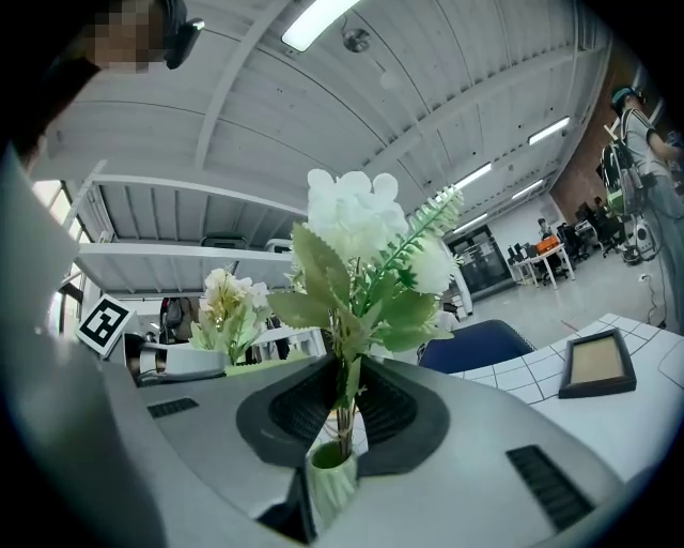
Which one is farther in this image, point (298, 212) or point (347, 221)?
point (298, 212)

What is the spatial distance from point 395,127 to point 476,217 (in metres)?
4.154

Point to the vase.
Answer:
[331,483]

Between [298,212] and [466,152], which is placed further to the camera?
[466,152]

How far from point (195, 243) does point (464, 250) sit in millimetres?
6345

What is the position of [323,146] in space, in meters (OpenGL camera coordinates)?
(-0.262, 1.585, -1.663)

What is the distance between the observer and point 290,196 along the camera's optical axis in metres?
2.147

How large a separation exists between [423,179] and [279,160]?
2.512 meters

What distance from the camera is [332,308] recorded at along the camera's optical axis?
0.321 ft

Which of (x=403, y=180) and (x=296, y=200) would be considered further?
(x=403, y=180)

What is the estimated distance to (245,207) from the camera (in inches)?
38.35

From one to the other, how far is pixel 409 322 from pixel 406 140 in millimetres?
2478

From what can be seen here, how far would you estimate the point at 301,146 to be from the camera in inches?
62.12

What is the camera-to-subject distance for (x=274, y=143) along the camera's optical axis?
4.716 ft

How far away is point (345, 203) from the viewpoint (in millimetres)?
104

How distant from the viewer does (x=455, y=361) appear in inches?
16.08

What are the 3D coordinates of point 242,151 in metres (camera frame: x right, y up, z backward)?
(-1.145, 1.381, -1.358)

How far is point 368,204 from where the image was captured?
103mm
